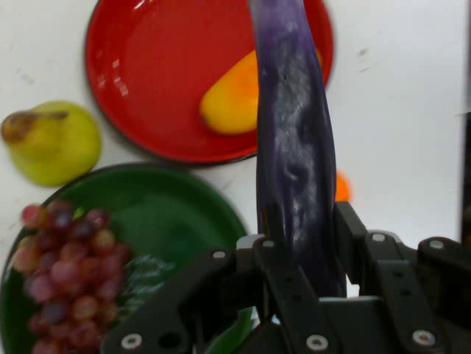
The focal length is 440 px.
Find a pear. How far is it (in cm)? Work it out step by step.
Location: (51, 141)
Edges: (38, 105), (71, 180)
Apparent size = sqrt((71 - 38)^2 + (180 - 105)^2) = 82 px
Actual size: about 7.3 cm
Depth = focal length * actual size / apparent size = 440 * 7.3 / 82 = 39.2 cm
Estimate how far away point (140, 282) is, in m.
0.41
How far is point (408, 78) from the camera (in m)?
0.46
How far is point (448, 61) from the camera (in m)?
0.46
